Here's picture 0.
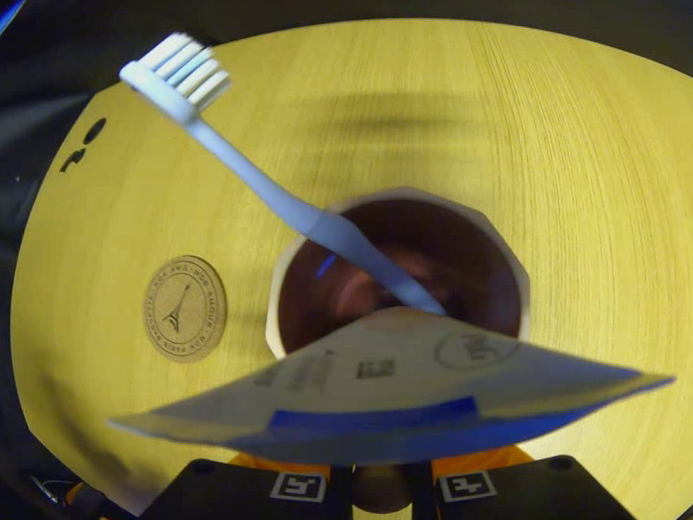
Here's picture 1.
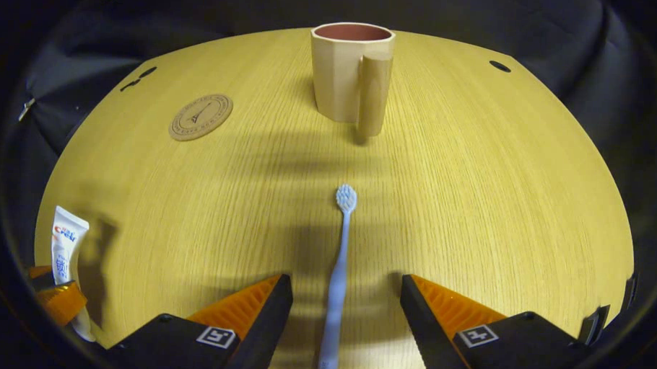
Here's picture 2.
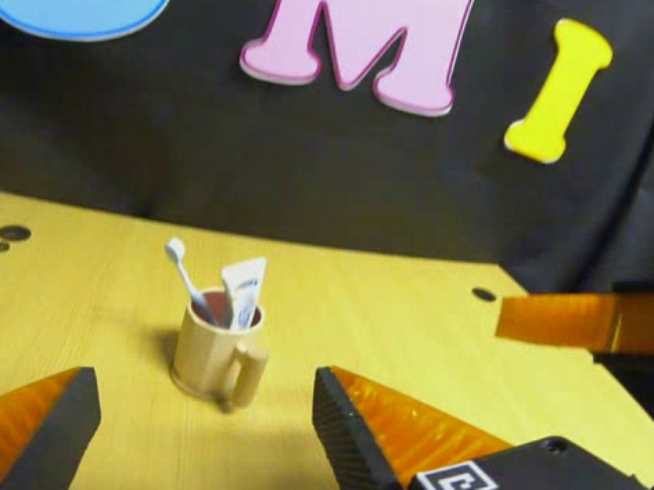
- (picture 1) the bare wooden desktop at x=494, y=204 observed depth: 18 cm
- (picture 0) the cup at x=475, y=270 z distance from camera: 11 cm
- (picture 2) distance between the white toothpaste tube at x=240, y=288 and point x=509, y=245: 74 cm
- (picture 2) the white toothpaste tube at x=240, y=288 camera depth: 37 cm
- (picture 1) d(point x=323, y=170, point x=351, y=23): 19 cm
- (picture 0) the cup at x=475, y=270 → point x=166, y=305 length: 25 cm
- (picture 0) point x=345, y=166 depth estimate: 24 cm
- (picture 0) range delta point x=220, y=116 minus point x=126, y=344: 4 cm
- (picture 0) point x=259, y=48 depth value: 31 cm
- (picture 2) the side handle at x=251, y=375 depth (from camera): 39 cm
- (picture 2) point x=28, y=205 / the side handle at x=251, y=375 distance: 52 cm
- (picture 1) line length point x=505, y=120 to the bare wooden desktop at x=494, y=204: 17 cm
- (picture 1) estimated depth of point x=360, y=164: 21 cm
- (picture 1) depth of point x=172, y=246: 17 cm
